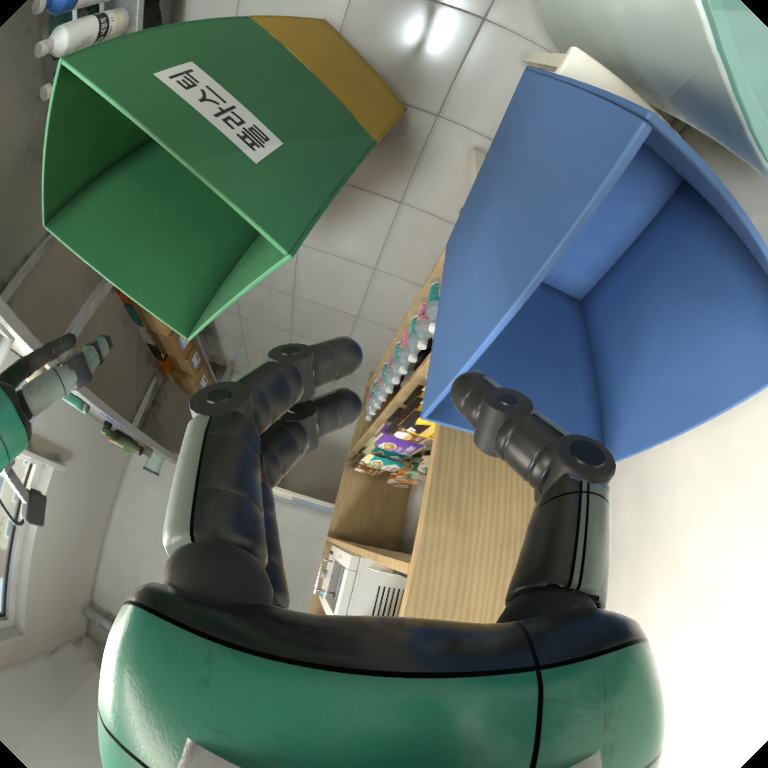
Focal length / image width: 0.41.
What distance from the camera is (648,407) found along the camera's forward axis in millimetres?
317

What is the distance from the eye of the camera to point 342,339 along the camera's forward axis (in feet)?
0.382

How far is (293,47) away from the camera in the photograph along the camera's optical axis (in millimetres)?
282

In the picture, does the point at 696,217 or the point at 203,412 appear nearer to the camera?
the point at 203,412

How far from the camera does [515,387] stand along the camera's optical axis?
1.302ft

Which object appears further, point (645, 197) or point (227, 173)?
point (645, 197)

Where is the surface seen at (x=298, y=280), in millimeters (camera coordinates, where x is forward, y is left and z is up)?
(1234, 356, 431)

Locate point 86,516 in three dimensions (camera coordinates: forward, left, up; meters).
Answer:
(1.170, 1.785, -0.795)

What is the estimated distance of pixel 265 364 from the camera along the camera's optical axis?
9.4 centimetres

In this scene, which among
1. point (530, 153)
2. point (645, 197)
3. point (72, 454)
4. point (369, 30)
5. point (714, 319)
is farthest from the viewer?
point (72, 454)

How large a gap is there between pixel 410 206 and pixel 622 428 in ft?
2.701

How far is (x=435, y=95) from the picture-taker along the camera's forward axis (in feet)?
1.760

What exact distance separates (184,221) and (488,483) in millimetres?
689

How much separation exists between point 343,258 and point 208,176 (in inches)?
37.25

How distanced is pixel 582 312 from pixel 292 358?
60.1 centimetres

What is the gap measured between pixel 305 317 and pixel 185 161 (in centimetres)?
129.6

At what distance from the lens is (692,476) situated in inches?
11.95

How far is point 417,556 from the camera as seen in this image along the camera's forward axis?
0.388m

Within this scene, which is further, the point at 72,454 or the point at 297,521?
the point at 297,521

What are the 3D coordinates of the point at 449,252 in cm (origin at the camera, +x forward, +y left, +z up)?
(46.2, -10.3, 20.8)

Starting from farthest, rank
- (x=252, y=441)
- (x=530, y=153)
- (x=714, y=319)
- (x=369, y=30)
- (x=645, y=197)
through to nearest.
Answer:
(x=369, y=30), (x=645, y=197), (x=714, y=319), (x=530, y=153), (x=252, y=441)

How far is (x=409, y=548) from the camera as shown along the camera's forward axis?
128.5 centimetres

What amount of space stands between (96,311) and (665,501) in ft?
6.678
